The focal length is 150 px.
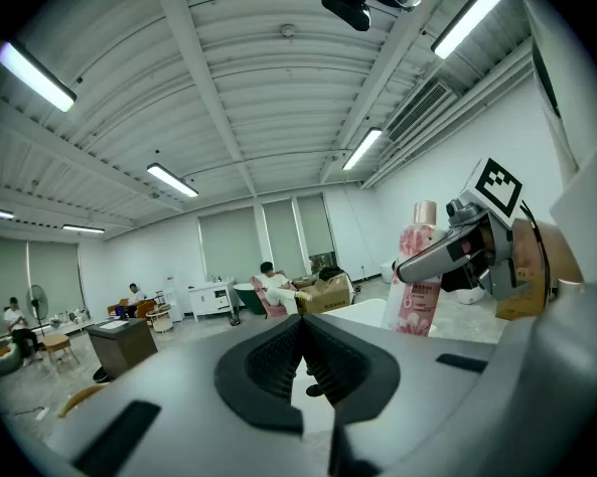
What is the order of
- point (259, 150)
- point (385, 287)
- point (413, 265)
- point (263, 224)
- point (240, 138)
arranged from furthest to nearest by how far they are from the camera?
1. point (263, 224)
2. point (385, 287)
3. point (259, 150)
4. point (240, 138)
5. point (413, 265)

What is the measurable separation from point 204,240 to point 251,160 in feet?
8.309

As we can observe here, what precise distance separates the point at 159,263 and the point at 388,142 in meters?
6.077

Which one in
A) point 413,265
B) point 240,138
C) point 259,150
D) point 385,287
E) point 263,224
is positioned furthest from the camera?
point 263,224

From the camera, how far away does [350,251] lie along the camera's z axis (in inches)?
151.72

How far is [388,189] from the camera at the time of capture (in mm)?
3581

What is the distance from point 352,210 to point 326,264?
161.6 cm

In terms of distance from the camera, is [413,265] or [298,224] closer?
[413,265]

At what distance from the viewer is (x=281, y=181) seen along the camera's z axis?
3.614m

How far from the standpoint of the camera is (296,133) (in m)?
2.013

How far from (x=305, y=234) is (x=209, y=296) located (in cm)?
270.2

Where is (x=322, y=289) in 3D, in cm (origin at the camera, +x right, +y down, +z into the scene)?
(38.6, 81.0, 232.2)

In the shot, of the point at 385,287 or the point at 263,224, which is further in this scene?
the point at 263,224

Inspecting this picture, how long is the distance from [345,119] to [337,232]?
2.613 metres

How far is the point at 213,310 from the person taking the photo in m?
2.853

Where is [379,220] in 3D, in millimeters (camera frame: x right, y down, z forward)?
(2285, -510, 4016)

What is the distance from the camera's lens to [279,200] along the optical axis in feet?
12.894

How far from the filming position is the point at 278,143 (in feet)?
7.126

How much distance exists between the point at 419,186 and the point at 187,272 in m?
5.731

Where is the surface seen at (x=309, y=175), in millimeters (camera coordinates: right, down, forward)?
(275, -1561, 3604)

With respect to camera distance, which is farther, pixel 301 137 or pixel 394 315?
pixel 301 137

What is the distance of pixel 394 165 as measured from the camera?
110.25 inches

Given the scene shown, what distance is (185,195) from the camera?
2938mm
